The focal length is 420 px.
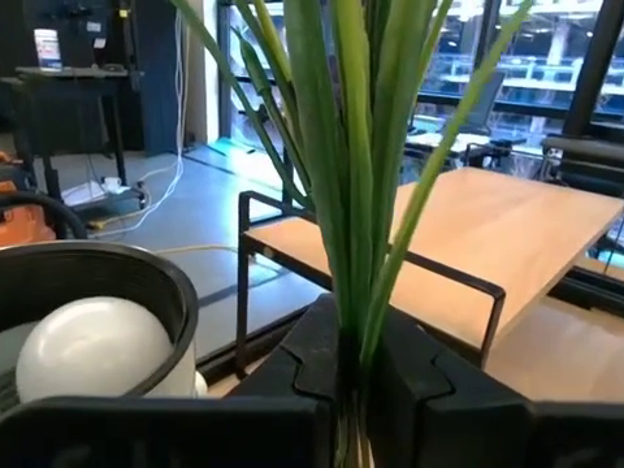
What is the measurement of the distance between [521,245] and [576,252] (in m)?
0.042

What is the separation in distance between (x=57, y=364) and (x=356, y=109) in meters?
0.138

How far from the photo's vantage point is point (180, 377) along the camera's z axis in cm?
14.0

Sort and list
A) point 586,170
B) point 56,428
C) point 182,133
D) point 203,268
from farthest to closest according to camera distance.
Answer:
1. point 182,133
2. point 203,268
3. point 586,170
4. point 56,428

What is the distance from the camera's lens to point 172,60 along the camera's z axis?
13.128 feet

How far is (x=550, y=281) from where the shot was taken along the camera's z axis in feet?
0.962

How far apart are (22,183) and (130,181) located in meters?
1.658

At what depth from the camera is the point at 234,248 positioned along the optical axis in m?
2.563

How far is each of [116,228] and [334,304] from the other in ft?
9.622

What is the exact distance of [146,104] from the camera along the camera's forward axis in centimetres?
398.9

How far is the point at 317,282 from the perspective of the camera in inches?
11.17

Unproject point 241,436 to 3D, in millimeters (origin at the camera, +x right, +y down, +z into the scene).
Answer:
(-6, 17, 35)

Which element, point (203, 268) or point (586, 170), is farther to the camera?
point (203, 268)

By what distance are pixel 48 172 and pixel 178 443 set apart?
2.830 metres

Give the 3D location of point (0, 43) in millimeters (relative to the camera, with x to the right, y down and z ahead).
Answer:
(-2537, -1552, 3308)

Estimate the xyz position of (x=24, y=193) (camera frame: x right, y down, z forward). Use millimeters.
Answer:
(-1333, -190, 1882)

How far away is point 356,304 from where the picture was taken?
0.090m

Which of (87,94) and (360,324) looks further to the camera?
(87,94)

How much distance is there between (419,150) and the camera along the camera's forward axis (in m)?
1.905

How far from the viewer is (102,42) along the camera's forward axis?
8.606ft

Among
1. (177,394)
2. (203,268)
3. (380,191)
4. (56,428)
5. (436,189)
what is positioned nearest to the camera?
(56,428)

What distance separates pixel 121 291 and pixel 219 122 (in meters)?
4.896

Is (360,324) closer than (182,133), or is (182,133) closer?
(360,324)
